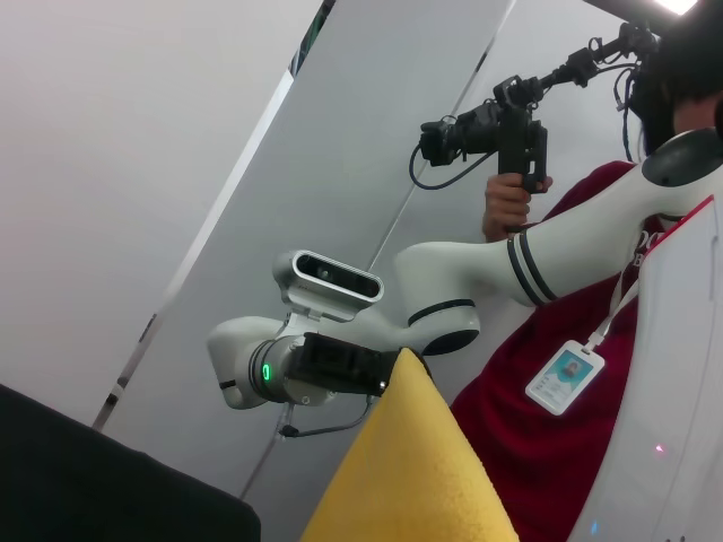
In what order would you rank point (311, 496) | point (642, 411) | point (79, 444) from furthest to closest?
1. point (311, 496)
2. point (79, 444)
3. point (642, 411)

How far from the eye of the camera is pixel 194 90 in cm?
87.5

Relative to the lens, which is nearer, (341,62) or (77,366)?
(77,366)

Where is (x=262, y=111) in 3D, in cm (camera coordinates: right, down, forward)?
(-11.9, -21.3, 89.9)

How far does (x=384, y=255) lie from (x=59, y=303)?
73.2cm

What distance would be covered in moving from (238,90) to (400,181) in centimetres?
63.4

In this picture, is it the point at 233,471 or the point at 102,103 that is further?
the point at 233,471

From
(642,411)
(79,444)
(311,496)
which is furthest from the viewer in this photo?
(311,496)

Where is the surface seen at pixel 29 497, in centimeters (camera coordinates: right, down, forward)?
(-33.4, 23.0, 71.5)

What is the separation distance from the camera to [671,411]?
361mm

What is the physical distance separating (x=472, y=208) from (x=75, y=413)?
87.8 centimetres

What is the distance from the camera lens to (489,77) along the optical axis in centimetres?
147.9

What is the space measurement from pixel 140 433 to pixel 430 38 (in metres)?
1.06

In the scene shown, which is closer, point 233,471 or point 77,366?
point 77,366

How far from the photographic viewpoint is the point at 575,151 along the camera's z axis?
1.40 m

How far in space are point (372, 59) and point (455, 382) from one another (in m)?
0.72

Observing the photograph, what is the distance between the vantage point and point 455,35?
1501 millimetres

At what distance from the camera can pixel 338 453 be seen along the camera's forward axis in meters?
1.41

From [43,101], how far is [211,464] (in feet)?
2.87

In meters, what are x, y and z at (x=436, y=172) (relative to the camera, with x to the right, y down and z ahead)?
(0.174, -0.217, 1.455)

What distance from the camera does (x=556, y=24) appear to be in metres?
1.48

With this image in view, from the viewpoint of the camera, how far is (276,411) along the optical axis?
4.756 ft

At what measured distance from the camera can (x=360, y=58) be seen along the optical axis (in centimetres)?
151.9
